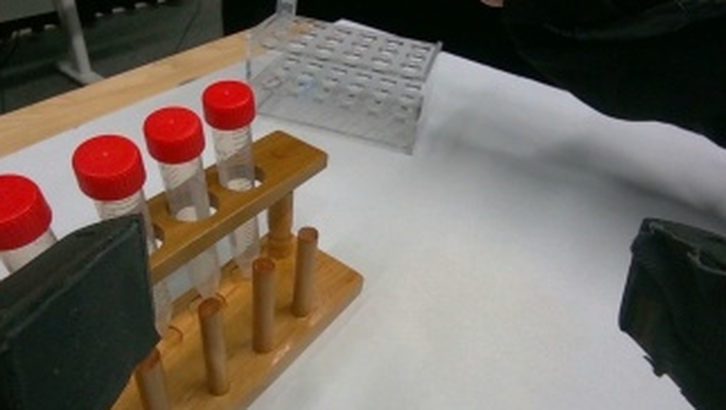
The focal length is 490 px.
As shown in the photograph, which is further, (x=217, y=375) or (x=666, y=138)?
(x=666, y=138)

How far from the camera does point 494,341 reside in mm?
280

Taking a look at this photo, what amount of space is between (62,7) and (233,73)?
140.0 cm

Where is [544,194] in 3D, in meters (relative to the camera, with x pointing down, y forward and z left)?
(-0.008, 0.404, -0.146)

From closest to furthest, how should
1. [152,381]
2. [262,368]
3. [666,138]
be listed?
[152,381]
[262,368]
[666,138]

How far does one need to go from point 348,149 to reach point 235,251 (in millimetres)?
189

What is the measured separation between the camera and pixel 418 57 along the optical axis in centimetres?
41.9

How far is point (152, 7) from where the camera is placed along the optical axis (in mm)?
2358

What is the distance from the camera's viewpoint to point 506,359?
271 millimetres

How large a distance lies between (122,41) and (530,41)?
2077 millimetres

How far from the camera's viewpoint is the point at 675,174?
1.486ft

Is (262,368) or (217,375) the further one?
(262,368)

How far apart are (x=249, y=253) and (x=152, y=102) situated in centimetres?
25.6

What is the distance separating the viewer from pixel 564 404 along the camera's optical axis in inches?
10.00

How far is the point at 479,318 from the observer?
29.2 cm

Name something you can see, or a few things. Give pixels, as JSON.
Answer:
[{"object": "clear rack", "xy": [348, 75]}, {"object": "wooden rack", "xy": [246, 284]}]

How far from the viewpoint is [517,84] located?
573mm

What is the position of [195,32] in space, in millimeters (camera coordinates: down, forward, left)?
(-769, 2167, 752)
